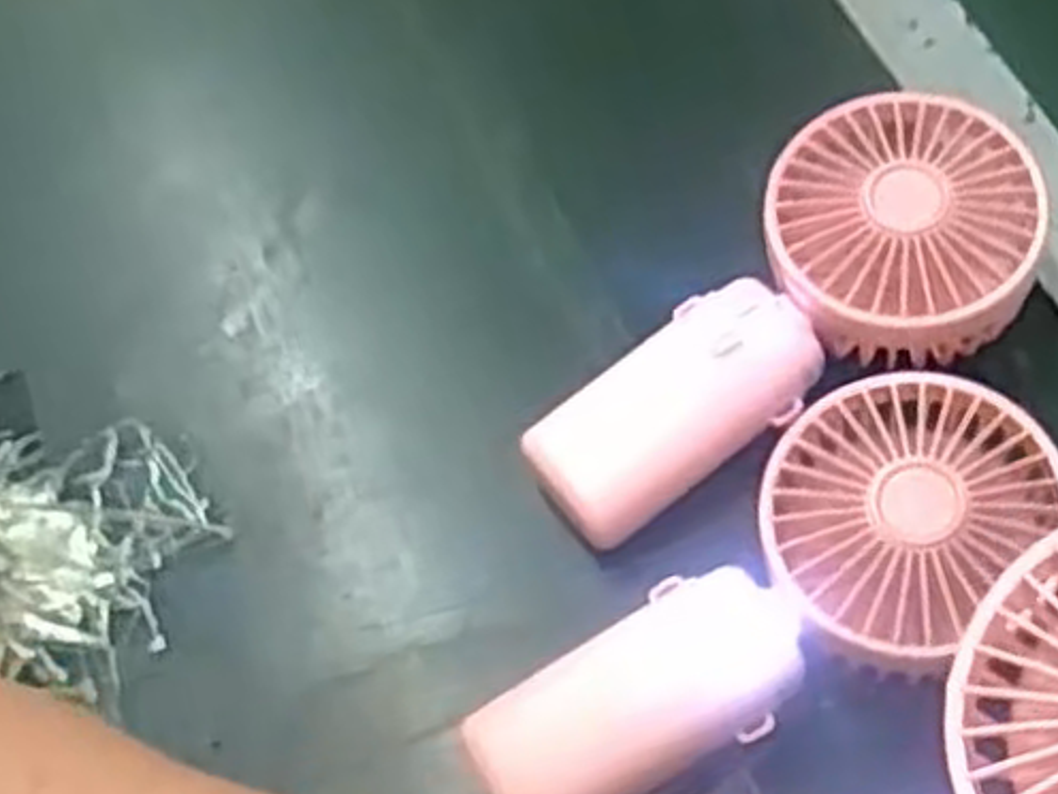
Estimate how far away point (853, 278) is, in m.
0.43
